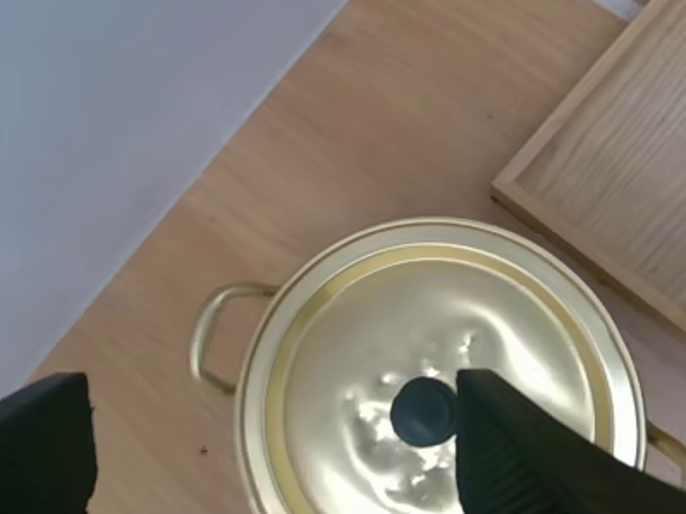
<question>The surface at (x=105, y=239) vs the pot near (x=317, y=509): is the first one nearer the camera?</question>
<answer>No</answer>
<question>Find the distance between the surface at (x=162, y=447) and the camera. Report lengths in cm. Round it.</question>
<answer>Around 39 centimetres</answer>
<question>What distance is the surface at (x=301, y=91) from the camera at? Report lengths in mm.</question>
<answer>Around 405 millimetres</answer>
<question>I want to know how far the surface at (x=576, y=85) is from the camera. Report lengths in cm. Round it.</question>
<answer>Around 34 centimetres</answer>
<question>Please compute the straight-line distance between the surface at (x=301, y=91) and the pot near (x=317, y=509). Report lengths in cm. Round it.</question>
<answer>Around 24 centimetres</answer>
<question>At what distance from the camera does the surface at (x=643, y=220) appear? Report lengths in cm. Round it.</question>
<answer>Around 34 centimetres</answer>
